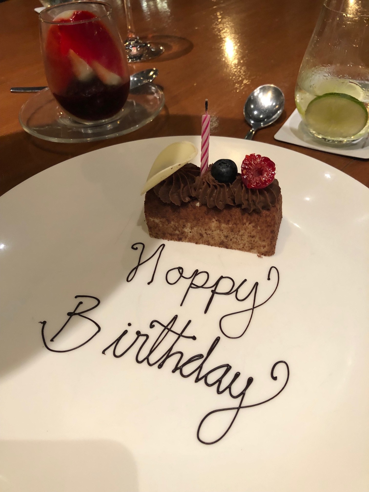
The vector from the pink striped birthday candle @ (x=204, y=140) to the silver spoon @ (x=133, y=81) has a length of 0.193 metres.
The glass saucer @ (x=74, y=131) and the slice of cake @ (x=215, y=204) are 0.166 metres apart.
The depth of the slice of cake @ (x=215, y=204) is 0.319 metres.
